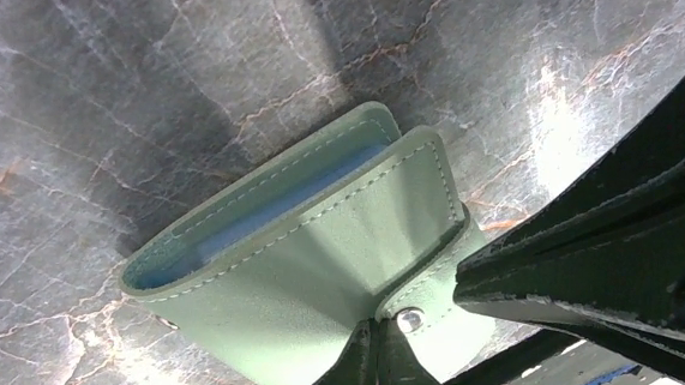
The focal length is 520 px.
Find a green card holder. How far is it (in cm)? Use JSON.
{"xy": [343, 260], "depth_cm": 12.7}
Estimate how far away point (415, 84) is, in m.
0.12
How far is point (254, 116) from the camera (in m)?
0.11
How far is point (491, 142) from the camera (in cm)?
14.5
